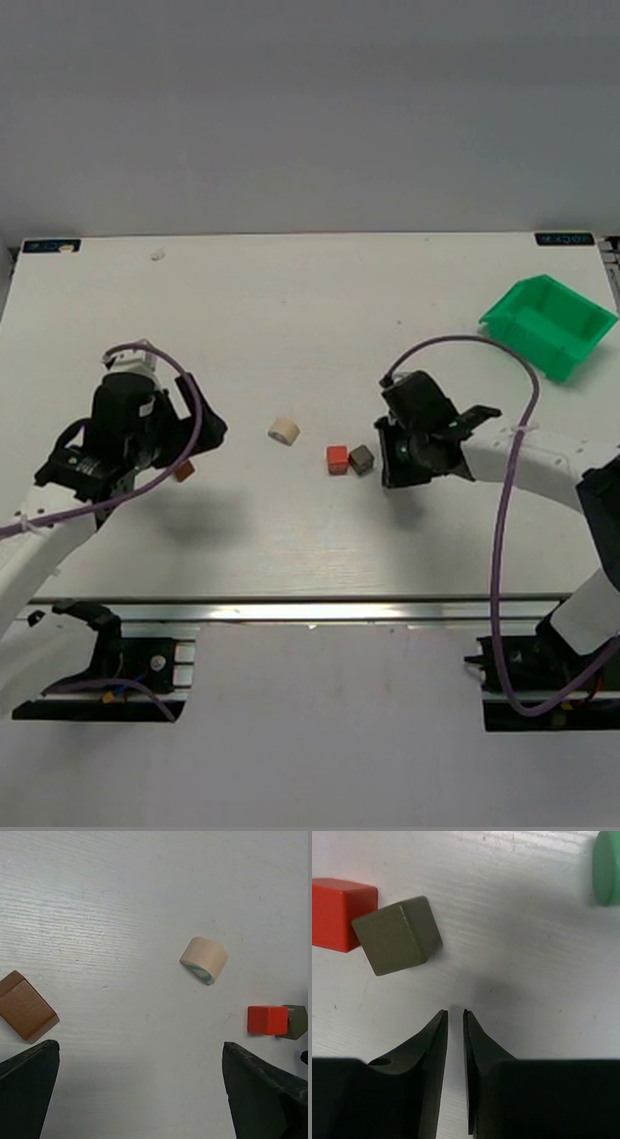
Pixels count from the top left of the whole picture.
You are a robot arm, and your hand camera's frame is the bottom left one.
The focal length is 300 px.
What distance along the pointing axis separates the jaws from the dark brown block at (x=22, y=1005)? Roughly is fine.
Looks like 2 in.
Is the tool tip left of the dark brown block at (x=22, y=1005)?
No.
